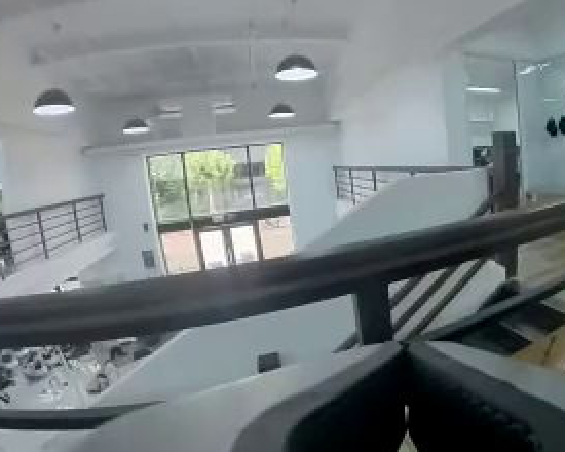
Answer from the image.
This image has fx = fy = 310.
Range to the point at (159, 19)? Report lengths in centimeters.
Roughly 427.3 centimeters
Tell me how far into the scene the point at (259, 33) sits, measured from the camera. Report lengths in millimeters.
Roughly 4938 millimeters
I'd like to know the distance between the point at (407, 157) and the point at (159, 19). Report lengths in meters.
Roughly 4.218 meters
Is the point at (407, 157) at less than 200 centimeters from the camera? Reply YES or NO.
NO
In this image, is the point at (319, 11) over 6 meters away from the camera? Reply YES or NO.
NO
